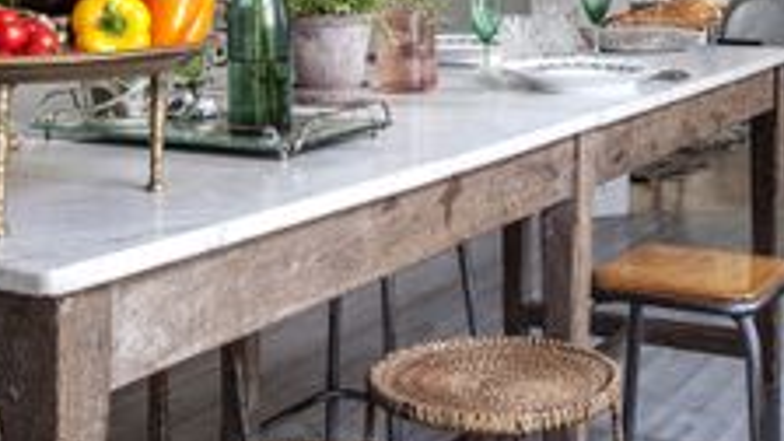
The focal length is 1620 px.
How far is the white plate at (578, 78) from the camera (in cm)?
258.2
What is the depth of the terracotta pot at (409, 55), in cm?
253.1
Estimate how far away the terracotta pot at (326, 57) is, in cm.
238.5
